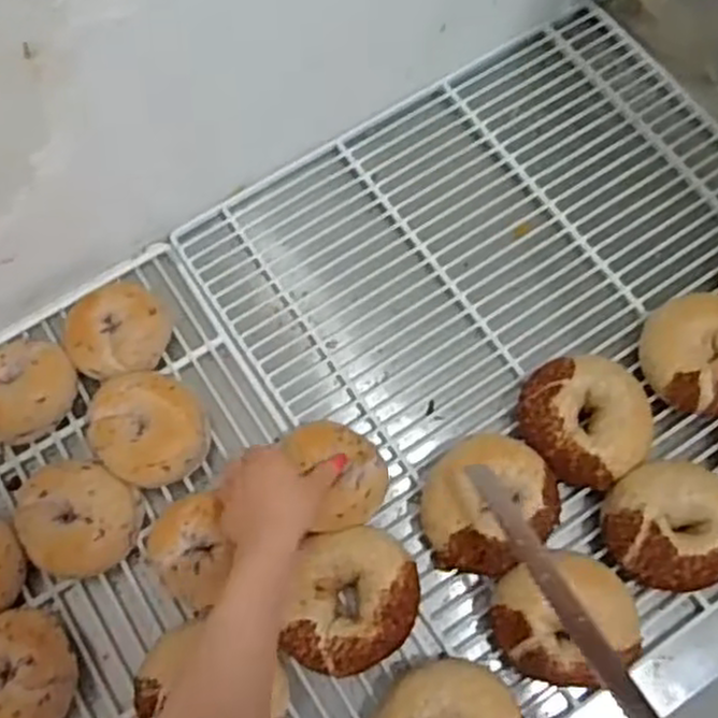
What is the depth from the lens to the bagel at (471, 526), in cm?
69.2
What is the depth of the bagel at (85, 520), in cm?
69.6
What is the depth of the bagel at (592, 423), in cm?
71.1
